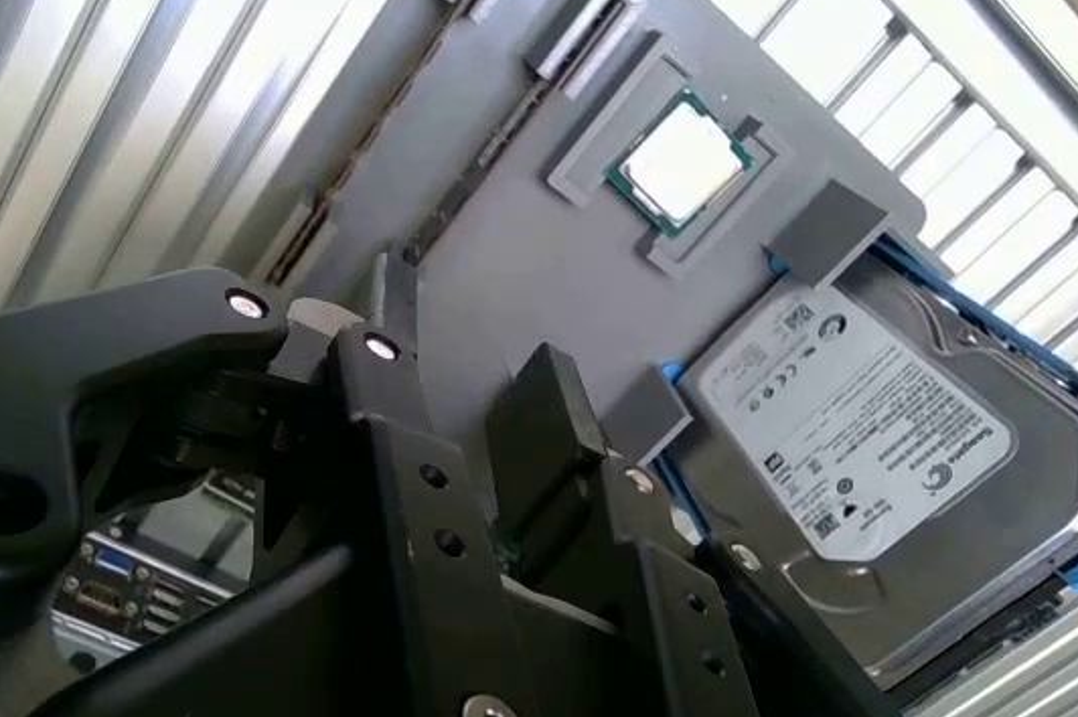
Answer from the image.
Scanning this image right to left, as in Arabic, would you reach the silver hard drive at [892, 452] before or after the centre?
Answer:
Before.
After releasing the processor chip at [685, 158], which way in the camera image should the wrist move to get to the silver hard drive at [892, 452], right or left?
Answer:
Right.
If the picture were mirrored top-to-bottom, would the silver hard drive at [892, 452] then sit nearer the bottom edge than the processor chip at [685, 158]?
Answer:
No.
